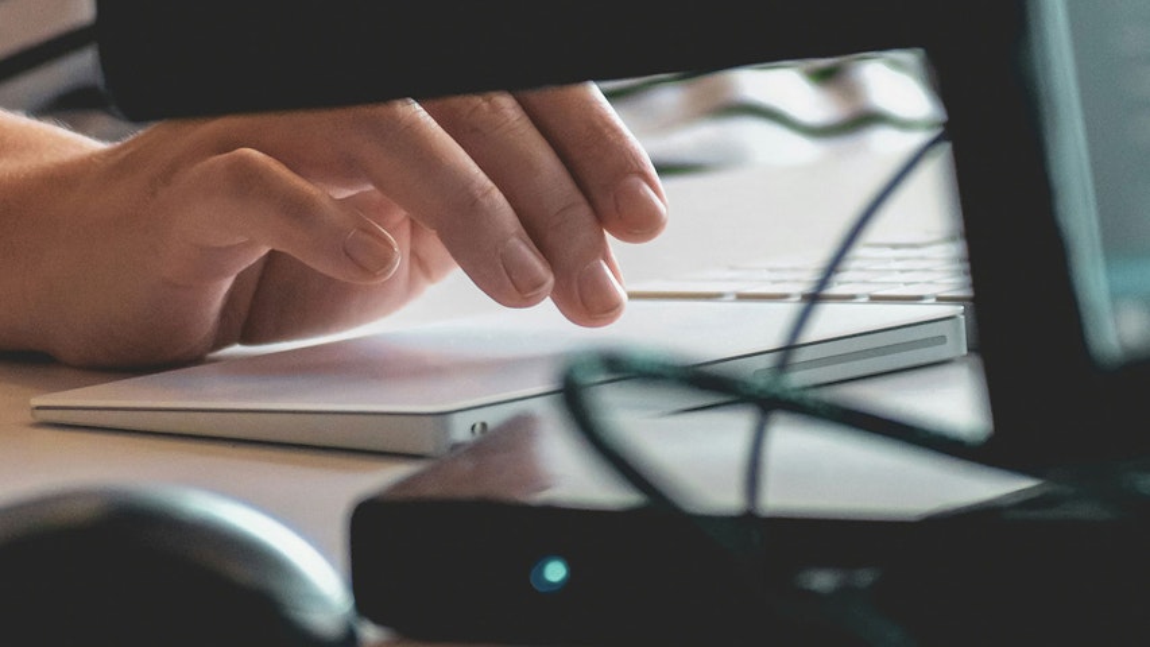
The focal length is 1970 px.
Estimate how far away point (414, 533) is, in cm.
31.9
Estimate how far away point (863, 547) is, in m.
0.304
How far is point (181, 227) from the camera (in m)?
0.513
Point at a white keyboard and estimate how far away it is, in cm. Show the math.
Location: (847, 283)
Opposite edges: (628, 289), (968, 270)
Apparent size = sqrt((968 - 628)^2 + (289 - 270)^2) = 341 px
Actual size: about 9.0 cm
Depth = focal length * actual size / apparent size = 1970 * 9.0 / 341 = 52.0 cm
